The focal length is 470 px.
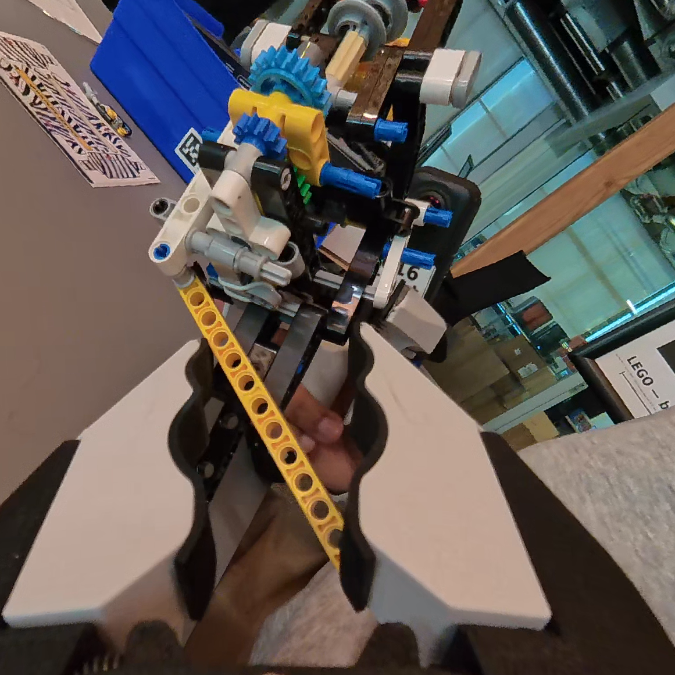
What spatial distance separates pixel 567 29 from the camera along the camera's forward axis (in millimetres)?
5369

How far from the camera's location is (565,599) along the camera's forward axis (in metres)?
0.066

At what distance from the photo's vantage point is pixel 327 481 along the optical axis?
24.3 centimetres

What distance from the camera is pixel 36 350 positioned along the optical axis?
199 millimetres

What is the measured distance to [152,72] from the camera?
1.472ft

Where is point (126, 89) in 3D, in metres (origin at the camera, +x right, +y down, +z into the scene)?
(-0.208, -0.236, 0.460)

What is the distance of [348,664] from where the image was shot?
0.178 metres

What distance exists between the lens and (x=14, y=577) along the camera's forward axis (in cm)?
5.8

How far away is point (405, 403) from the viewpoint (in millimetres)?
105

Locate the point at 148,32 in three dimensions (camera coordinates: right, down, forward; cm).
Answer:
(-17.5, -27.1, 43.8)

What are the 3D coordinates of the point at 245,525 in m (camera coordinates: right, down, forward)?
(-0.051, 0.103, 0.239)

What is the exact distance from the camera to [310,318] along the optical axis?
142mm
